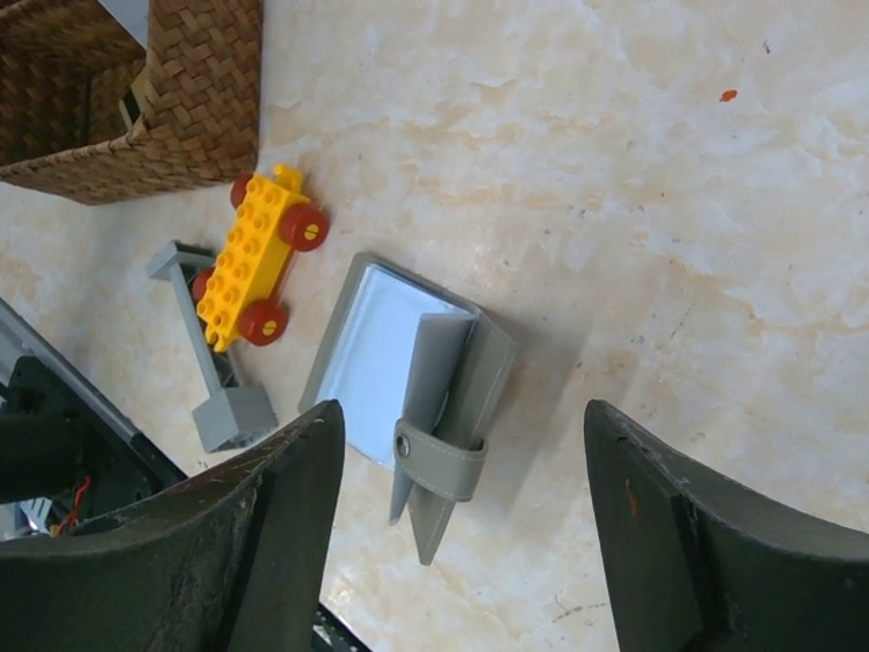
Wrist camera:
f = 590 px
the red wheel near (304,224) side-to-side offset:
Left 4 inches
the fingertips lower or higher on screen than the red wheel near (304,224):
Lower
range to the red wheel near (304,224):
13 inches
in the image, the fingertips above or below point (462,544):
Above
